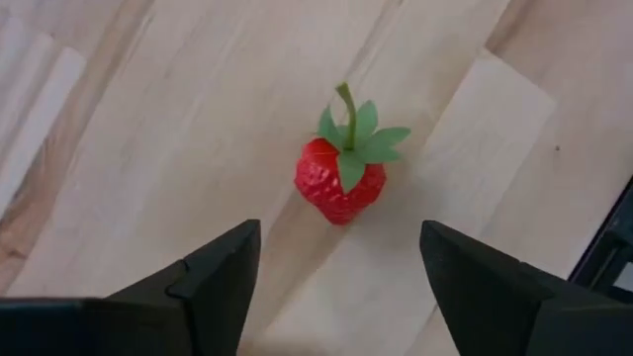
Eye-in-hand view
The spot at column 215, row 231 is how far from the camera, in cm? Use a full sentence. From the lens, the spot at column 215, row 231 is about 12.7 centimetres away.
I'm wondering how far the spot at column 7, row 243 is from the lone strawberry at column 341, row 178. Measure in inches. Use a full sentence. The 3D distance between the lone strawberry at column 341, row 178 and the spot at column 7, row 243 comes to 5.1 inches.
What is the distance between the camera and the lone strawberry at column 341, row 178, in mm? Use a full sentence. The distance from the camera to the lone strawberry at column 341, row 178 is 96 millimetres.
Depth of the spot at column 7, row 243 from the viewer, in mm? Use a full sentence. The estimated depth of the spot at column 7, row 243 from the camera is 121 millimetres.
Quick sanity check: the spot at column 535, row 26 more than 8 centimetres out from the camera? yes
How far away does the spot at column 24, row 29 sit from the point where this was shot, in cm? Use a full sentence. From the viewpoint of this photo, the spot at column 24, row 29 is 11.5 centimetres away.
